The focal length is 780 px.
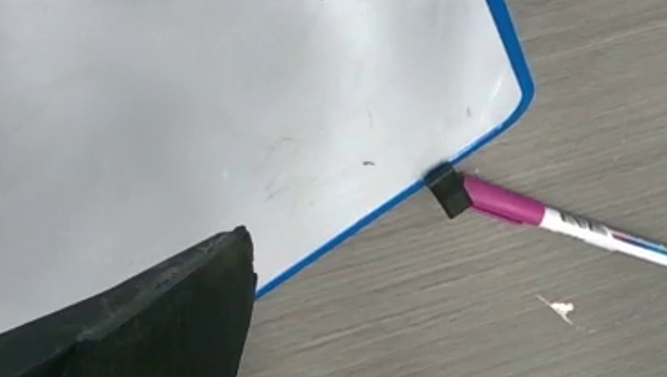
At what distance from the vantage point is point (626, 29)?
0.34m

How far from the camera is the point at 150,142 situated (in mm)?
234

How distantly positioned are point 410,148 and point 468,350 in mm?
125

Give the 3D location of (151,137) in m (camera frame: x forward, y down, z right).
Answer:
(0.233, -0.015, -0.049)

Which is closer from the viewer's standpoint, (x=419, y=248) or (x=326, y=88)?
(x=326, y=88)

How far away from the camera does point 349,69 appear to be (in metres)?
0.25

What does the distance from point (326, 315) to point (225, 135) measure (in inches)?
5.93

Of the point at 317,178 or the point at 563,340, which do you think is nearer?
the point at 317,178

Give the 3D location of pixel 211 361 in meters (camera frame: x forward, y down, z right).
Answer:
(0.133, 0.028, -0.019)

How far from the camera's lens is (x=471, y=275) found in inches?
14.53

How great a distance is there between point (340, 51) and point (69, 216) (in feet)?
0.30

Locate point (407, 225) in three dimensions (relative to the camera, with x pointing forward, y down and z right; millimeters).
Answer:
(364, 17, 35)

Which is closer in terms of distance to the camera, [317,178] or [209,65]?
[209,65]

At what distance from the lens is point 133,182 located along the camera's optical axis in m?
0.25

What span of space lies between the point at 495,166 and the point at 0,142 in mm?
214

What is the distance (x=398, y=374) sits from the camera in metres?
0.38

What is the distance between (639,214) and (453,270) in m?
0.10

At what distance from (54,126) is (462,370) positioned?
0.782 feet

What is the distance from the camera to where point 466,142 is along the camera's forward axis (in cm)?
32.2

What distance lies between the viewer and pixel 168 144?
23.7 cm

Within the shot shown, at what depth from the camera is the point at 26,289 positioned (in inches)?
10.51

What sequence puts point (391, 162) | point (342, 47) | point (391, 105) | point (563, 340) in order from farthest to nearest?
1. point (563, 340)
2. point (391, 162)
3. point (391, 105)
4. point (342, 47)

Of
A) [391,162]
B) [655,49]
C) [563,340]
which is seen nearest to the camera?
[391,162]
